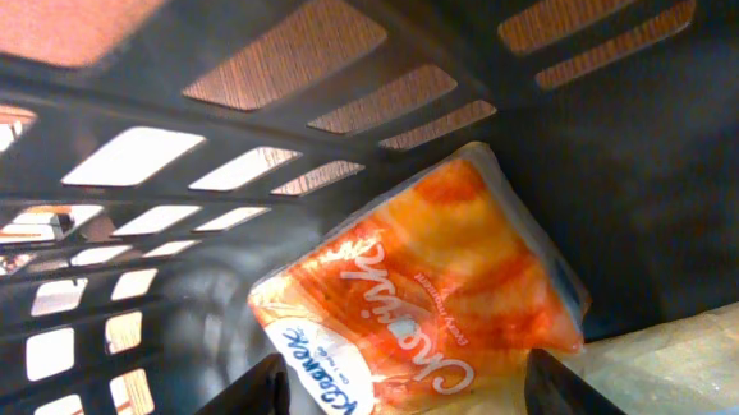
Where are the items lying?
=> They are inside a dark plastic basket with slotted sides.
Check: the spot at (x=716, y=367) lies to the left of the end effector? (Y/N)
=> N.
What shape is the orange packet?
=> It is roughly rectangular.
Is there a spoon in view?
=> No, there's no spoon.
